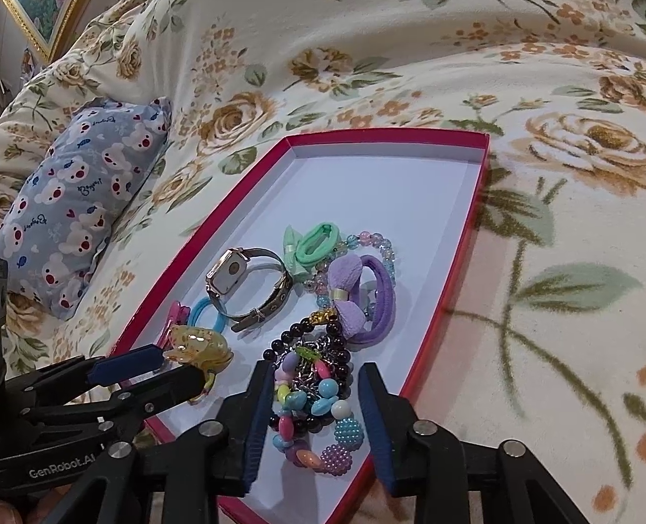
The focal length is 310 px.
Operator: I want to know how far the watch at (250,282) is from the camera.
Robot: 9.1 inches
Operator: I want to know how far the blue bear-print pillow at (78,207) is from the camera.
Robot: 18.6 inches
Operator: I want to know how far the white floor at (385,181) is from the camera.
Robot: 9.7 inches
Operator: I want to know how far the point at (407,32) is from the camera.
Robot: 13.6 inches
